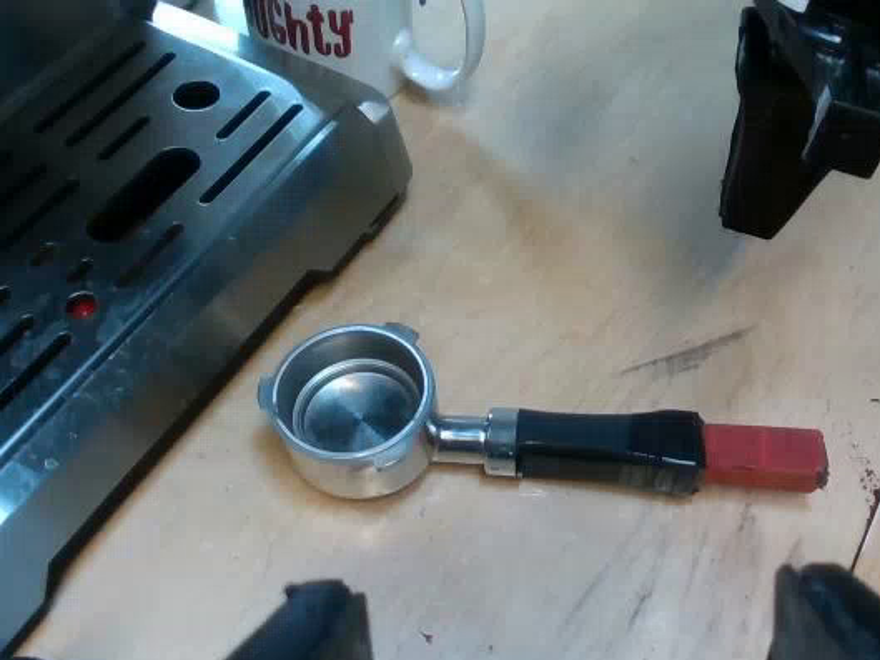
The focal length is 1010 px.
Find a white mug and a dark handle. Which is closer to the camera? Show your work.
White mug: at (356, 37), depth ≈ 46.7 cm
Dark handle: at (644, 449), depth ≈ 37.3 cm
Depths: 37.3 < 46.7
Closer: dark handle
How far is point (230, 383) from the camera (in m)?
0.41
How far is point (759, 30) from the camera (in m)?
0.33
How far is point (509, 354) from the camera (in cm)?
42.7
